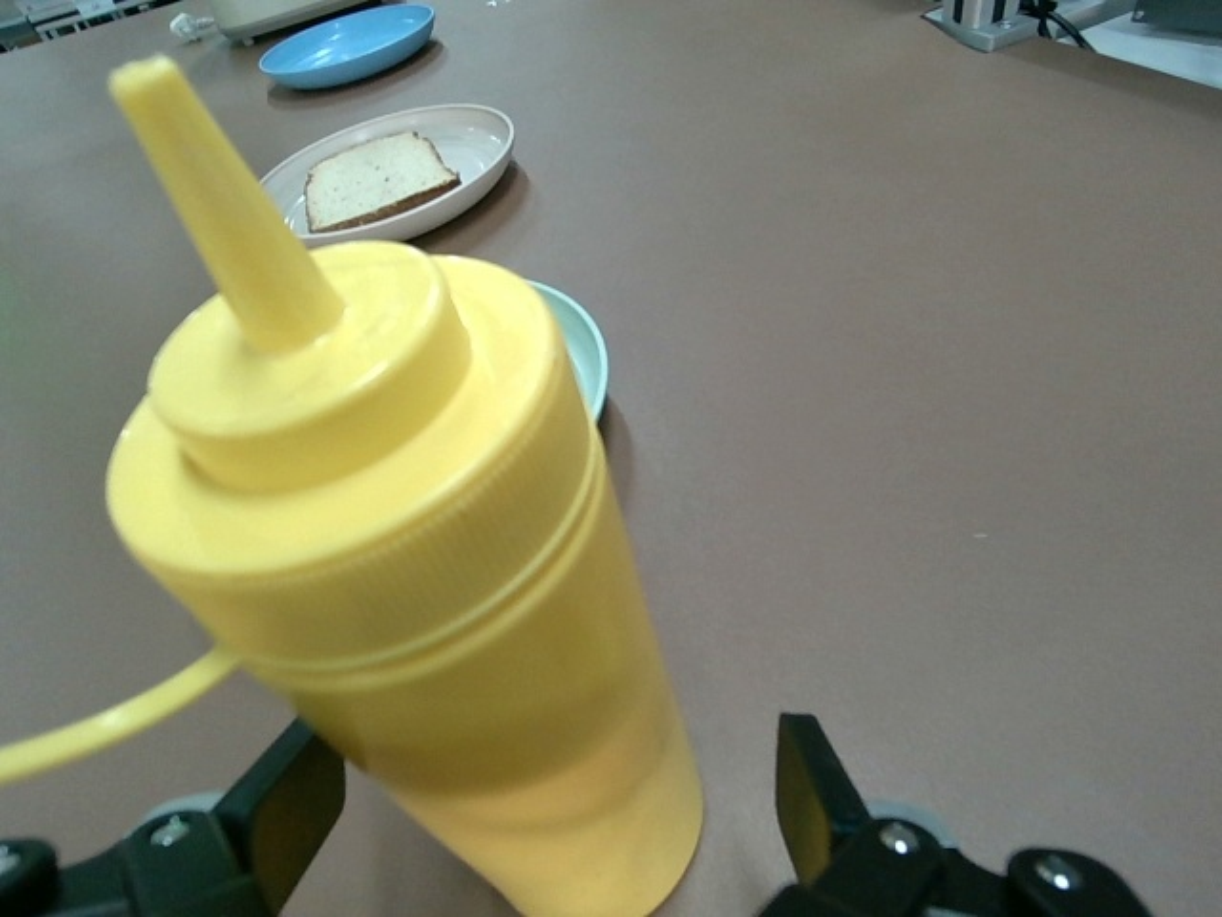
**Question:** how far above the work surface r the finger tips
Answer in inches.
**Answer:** The tool tip's height over the work surface is 2.6 in.

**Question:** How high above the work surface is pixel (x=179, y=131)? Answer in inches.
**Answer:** Relative to the work surface, the height of pixel (x=179, y=131) is 7.9 in.

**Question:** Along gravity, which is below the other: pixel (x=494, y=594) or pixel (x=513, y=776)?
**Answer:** Of pixel (x=494, y=594) and pixel (x=513, y=776), pixel (x=513, y=776) is lower.

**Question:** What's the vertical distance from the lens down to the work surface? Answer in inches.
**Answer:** The lens's height over the work surface is 8.7 in.

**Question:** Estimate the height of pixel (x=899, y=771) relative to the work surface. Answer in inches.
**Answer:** Measured up from the work surface, pixel (x=899, y=771) is at 0.0 in.

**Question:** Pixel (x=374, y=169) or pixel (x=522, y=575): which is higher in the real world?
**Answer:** Of pixel (x=374, y=169) and pixel (x=522, y=575), pixel (x=522, y=575) is higher.

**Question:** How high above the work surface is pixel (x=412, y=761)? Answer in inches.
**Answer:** Relative to the work surface, the height of pixel (x=412, y=761) is 4.6 in.

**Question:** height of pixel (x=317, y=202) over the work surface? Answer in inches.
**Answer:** Relative to the work surface, the height of pixel (x=317, y=202) is 0.7 in.

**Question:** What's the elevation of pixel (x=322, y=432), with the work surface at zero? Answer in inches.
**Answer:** Measured up from the work surface, pixel (x=322, y=432) is at 6.8 in.

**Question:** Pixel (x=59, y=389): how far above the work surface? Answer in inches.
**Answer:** Measured up from the work surface, pixel (x=59, y=389) is at 0.0 in.

